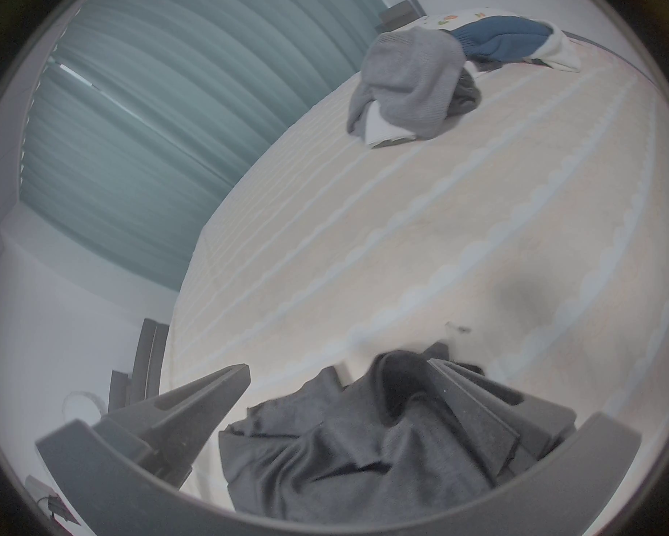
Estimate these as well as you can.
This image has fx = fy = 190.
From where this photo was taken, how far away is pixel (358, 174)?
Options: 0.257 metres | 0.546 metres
0.257 metres
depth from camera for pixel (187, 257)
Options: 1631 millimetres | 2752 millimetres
1631 millimetres
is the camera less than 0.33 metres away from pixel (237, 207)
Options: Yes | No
No
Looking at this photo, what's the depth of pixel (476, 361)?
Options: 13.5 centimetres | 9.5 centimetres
9.5 centimetres
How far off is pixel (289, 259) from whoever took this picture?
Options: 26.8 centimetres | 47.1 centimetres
26.8 centimetres
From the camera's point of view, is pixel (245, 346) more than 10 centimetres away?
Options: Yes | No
Yes
